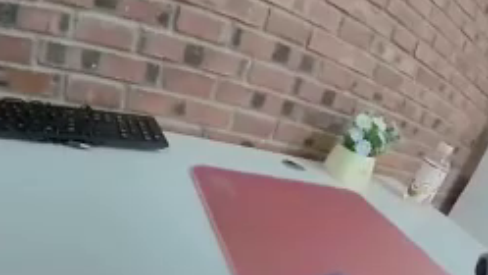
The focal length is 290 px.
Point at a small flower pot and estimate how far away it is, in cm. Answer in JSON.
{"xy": [347, 167], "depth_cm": 69.6}
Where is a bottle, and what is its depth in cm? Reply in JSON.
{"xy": [426, 181], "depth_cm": 70.7}
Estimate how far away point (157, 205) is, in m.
0.360
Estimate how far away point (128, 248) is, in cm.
27.4
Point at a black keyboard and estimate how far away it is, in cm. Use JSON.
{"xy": [51, 124], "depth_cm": 40.4}
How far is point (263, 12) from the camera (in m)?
0.573
